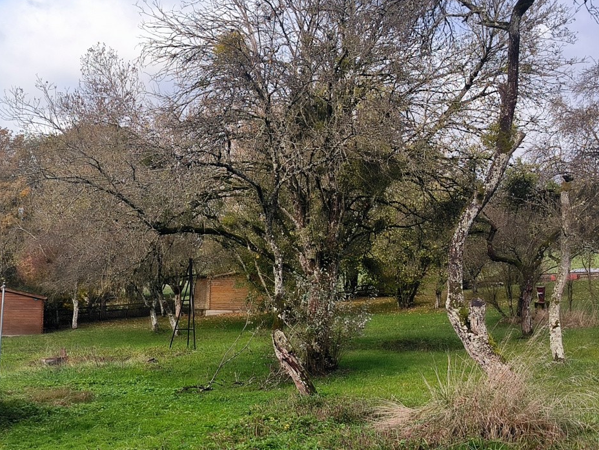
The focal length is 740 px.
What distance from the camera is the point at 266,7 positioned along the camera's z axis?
1584 cm

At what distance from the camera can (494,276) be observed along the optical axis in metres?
25.7

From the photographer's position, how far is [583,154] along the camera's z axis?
1835 centimetres

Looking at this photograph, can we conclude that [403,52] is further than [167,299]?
No

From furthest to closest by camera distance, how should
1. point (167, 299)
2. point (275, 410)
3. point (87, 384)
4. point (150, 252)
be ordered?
1. point (167, 299)
2. point (150, 252)
3. point (87, 384)
4. point (275, 410)

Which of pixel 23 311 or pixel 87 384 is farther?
pixel 23 311

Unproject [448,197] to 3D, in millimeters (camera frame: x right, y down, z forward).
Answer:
(3609, -643, 17976)

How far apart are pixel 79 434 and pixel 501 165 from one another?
296 inches

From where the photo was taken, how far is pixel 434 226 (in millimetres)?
19513

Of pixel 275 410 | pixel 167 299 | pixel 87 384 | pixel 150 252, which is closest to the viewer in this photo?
pixel 275 410

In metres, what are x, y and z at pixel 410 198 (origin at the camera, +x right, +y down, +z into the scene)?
(2.79, -0.64, 18.74)

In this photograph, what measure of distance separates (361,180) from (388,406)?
844 centimetres

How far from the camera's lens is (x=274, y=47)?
15.6 metres

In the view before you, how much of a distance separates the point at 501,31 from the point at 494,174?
166 inches

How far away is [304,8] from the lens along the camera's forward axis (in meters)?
15.9

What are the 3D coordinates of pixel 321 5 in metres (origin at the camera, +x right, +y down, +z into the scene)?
(0.45, -4.51, 15.70)

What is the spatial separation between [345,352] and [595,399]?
9.92 metres

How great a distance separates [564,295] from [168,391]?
1743 cm

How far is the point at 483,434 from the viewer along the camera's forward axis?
25.3ft

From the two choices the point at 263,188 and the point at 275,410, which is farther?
the point at 263,188

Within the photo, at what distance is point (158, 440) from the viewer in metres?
8.52

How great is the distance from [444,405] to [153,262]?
15228mm

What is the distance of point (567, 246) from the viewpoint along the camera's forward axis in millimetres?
16716
